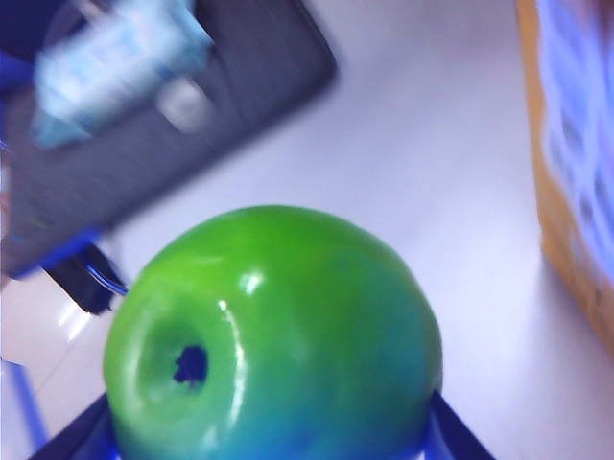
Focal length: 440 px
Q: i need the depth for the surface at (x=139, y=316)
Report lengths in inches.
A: 3.4
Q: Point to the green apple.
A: (x=278, y=334)
